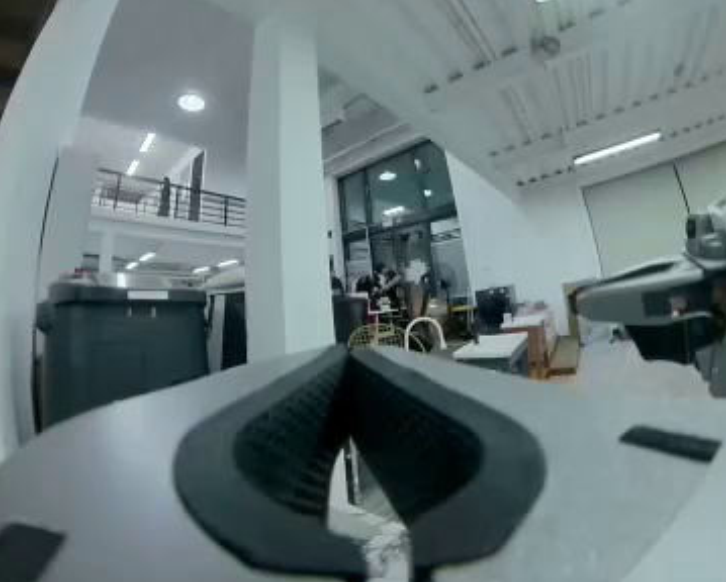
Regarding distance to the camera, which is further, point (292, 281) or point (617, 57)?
point (617, 57)

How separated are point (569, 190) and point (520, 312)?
99.59 inches

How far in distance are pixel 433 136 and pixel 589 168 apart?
4447mm

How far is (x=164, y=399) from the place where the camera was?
7.3 centimetres

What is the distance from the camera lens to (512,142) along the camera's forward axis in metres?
3.538

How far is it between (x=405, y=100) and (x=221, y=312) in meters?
1.914

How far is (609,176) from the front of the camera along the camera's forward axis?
470.5cm

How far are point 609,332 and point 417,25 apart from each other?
5.441 meters

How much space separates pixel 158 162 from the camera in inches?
200.70

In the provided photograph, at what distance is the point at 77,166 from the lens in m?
1.313

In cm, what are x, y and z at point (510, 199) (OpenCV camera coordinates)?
(274.3, -157.4, 513.6)

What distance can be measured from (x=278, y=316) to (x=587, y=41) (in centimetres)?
262.5

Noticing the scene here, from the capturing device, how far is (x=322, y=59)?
1409 mm

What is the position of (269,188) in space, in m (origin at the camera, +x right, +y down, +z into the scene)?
(-0.322, -0.340, 0.973)

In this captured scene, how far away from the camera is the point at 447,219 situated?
6208mm

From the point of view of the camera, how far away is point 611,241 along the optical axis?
4.929 meters

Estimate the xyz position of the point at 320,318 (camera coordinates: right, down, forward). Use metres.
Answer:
(-0.142, 0.094, 1.047)

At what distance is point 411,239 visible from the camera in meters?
6.543

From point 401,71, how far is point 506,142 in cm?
234.8

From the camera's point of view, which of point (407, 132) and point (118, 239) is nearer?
point (118, 239)

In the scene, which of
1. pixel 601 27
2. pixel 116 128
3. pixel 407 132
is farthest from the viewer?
pixel 407 132

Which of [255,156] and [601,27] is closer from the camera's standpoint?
[255,156]

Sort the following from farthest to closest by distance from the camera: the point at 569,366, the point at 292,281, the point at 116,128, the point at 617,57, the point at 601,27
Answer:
the point at 116,128 > the point at 569,366 > the point at 617,57 > the point at 601,27 > the point at 292,281
